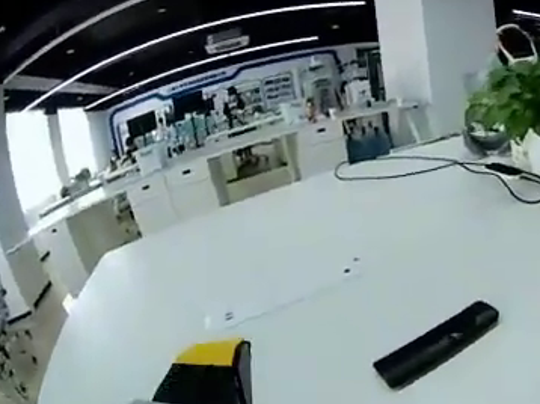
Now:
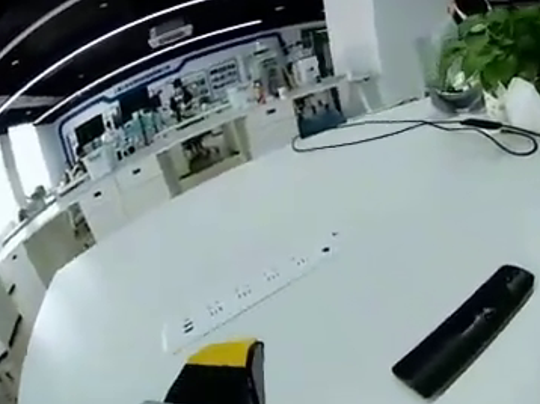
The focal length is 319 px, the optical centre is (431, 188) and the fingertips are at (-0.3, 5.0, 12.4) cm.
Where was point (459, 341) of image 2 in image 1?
[427, 353]
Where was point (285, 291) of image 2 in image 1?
[304, 303]
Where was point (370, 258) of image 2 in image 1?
[380, 282]
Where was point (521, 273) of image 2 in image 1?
[489, 309]
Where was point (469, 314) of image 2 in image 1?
[440, 335]
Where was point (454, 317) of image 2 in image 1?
[429, 334]
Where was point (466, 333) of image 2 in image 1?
[433, 349]
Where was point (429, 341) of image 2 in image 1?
[406, 350]
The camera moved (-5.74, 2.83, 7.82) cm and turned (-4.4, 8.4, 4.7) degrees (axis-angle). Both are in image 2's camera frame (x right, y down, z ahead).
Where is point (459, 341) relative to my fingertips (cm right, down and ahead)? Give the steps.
In image 1: (427, 353)
Lens distortion: large, but it has little effect on this depth
Corrected for the turn = (427, 353) rotated by (4.4, -8.4, -4.7) degrees = (393, 326)
Shift in x = 393 - 459 = -66 px
Pixels from centre = 393 - 431 = -38 px
Depth = (focal length * move right - pixels from centre * move ahead) / shift = (319 * (-5.74) - (-38) * 7.82) / (-66) = (-1831.06 - (-297.16)) / (-66) = -1533.9 / (-66) = 23.2 cm
Right of the camera ~ 2.2 cm
Down from the camera ~ 12.1 cm
Offset = (right, down, depth) - fingertips = (2.2, 12.1, 23.2) - (-0.3, 5.0, 12.4) = (2.5, 7.1, 10.8) cm
Between the fingers? no
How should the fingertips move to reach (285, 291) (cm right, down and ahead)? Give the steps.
In image 1: (304, 303)
Lens distortion: too large to triangulate
Depth by eye ~ 31.6 cm
Right of the camera ~ -16.2 cm
Down from the camera ~ 11.5 cm
Offset = (right, down, depth) - fingertips = (-16.2, 11.5, 31.6) - (-0.3, 5.0, 12.4) = (-15.9, 6.5, 19.2) cm
Between the fingers? no
